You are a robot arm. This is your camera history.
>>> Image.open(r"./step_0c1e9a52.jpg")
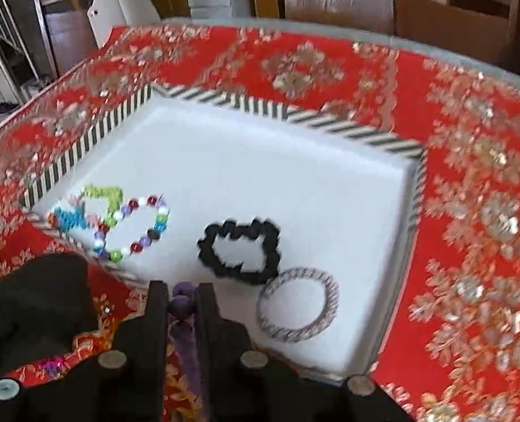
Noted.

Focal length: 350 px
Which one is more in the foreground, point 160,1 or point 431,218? point 431,218
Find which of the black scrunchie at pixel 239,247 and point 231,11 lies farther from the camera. point 231,11
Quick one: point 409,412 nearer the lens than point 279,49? yes
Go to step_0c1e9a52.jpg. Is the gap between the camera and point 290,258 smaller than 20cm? no
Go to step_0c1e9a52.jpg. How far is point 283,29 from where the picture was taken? approx. 57.5cm
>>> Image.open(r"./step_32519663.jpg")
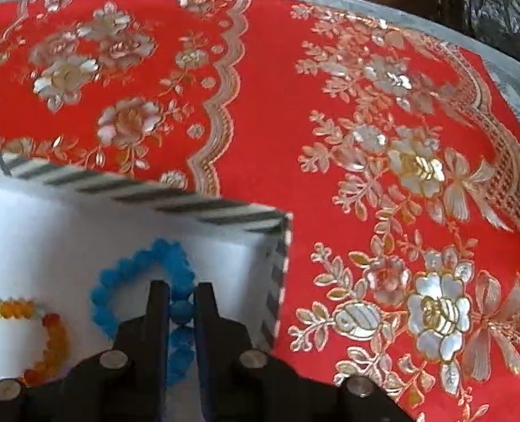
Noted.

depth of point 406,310 approx. 16.8cm
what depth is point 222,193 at approx. 19.0cm
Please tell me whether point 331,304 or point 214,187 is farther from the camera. point 214,187
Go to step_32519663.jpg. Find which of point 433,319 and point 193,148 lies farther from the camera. point 193,148
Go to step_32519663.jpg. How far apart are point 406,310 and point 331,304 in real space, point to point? approx. 4.5cm
